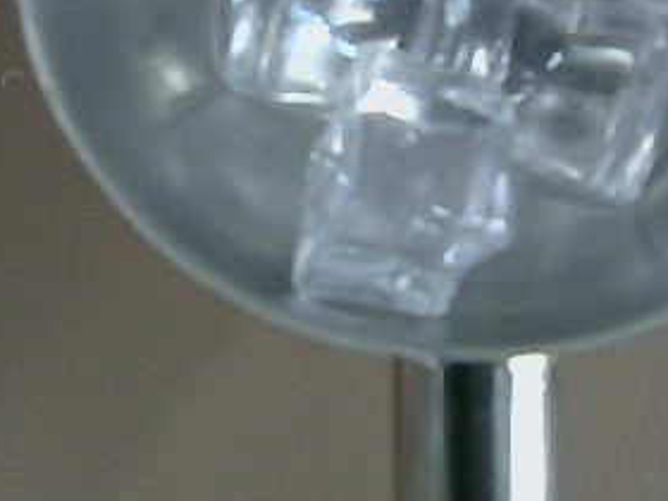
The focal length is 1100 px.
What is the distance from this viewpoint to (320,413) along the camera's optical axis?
0.29 m

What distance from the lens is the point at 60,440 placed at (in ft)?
0.97

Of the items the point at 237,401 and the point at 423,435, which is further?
the point at 237,401

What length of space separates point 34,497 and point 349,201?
0.20m

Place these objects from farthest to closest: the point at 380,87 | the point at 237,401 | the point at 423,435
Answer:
the point at 237,401 > the point at 380,87 > the point at 423,435

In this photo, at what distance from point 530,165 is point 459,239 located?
1.5 centimetres

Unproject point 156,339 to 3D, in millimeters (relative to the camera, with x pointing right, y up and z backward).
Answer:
(-46, -23, -291)

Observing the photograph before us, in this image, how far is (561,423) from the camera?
286mm

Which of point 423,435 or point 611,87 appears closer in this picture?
point 423,435

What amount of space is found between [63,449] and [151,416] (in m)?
0.03

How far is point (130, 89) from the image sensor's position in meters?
0.14

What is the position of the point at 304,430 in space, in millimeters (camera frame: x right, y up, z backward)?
(-8, -47, -290)

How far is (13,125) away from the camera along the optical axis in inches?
11.33

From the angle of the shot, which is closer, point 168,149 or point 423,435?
point 423,435

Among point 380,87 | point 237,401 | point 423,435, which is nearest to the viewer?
point 423,435

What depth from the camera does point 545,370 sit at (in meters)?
0.11

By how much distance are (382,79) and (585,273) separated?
0.03m

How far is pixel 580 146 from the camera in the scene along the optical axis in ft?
0.44

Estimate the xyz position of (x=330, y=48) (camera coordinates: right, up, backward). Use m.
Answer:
(0.000, 0.025, -0.135)

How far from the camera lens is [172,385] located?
291 millimetres

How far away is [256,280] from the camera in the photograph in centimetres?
12.3

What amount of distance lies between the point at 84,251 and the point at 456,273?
18.5 centimetres

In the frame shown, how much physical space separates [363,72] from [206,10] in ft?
0.07
